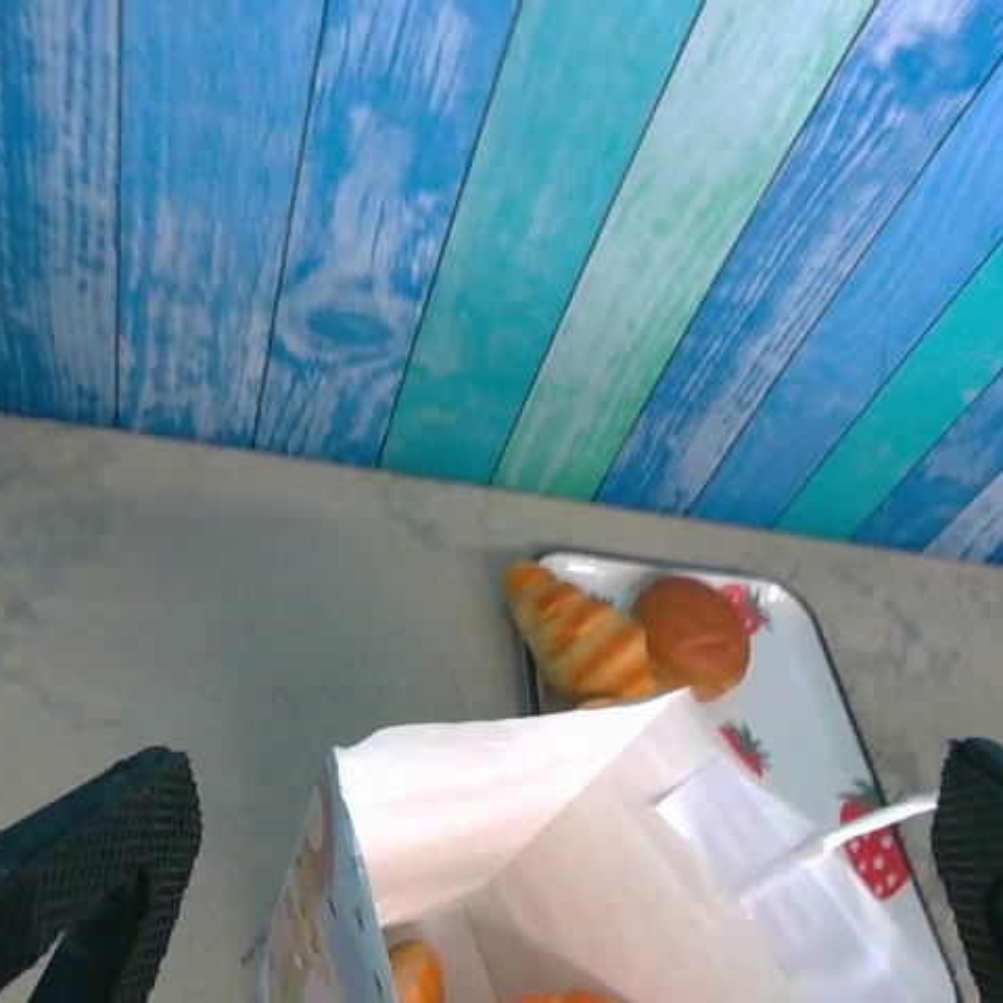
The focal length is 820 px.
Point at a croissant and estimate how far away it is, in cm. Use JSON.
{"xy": [581, 636], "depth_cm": 53.3}
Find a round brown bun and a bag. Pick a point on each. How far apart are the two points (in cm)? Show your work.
Round brown bun: at (690, 634), depth ≈ 57.6 cm
Bag: at (579, 838), depth ≈ 33.1 cm
Offset in the image plane ≈ 9.5 cm
Depth offset = 57.6 − 33.1 = 24.5 cm
Straight-line distance = √(offset in the image plane² + depth offset²) = √(9.5² + 24.5²) = 26.3 cm
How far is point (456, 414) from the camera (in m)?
0.631
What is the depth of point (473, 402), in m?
0.625
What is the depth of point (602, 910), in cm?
33.4
